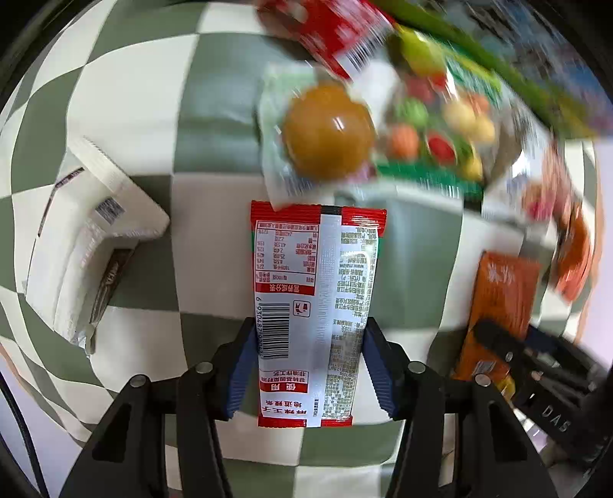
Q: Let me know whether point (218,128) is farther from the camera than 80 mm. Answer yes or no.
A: Yes.
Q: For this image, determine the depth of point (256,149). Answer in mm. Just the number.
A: 109
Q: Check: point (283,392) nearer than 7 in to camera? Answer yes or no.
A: Yes.
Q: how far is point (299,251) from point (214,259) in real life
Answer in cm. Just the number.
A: 4.7
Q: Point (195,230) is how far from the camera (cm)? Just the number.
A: 11.2
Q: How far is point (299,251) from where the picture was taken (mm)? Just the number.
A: 103
